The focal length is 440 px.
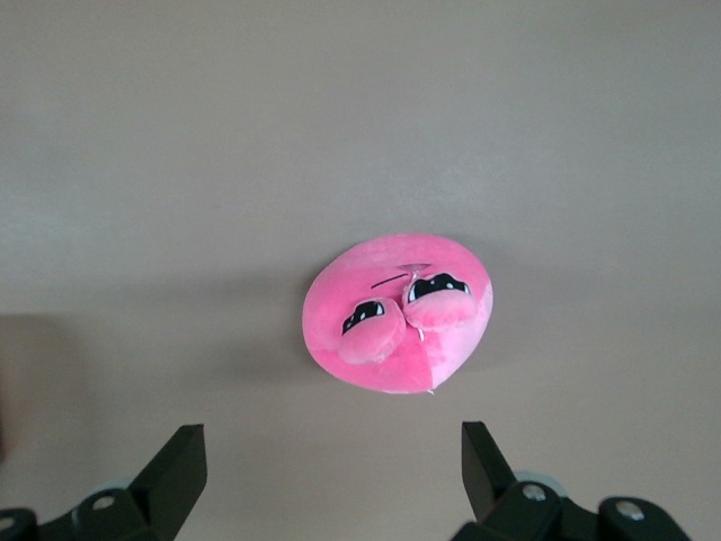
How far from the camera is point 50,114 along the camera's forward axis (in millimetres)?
473

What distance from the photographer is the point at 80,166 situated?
479mm

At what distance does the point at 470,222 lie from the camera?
1.577ft

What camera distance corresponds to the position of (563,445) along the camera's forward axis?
20.01 inches

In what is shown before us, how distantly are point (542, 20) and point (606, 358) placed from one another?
14.87 inches

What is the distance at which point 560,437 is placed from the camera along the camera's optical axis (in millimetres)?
507

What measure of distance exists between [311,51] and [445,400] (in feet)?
1.36

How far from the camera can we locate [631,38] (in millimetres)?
456

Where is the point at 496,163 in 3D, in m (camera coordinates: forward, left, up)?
(0.473, -0.145, 0.118)

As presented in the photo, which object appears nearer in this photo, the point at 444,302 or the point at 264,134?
the point at 444,302

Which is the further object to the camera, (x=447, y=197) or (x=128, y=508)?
(x=447, y=197)

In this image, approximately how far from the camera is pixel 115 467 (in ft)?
1.69

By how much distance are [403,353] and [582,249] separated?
0.858ft

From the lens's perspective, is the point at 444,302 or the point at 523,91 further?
the point at 523,91

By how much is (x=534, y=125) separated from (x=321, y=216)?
0.25 m

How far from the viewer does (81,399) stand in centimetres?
50.8

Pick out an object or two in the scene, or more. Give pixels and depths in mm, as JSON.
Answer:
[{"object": "toy", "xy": [397, 313], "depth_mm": 339}]

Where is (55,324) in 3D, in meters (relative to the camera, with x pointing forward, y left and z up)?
(0.498, 0.355, -0.060)
